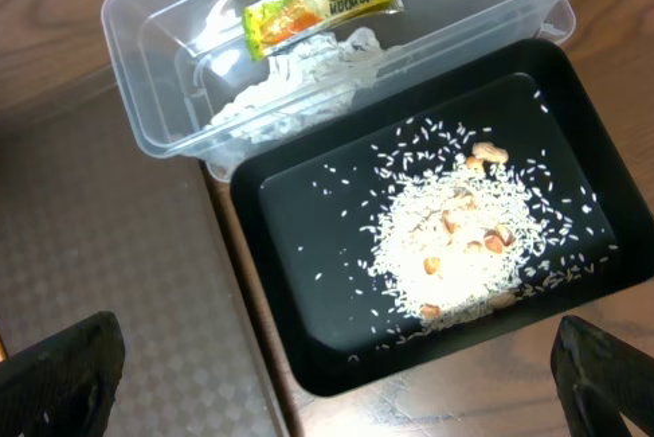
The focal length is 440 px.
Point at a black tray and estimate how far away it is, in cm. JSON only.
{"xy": [513, 93], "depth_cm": 35.4}
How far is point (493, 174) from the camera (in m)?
0.35
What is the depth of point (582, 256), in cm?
32.8
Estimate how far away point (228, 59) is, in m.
0.38
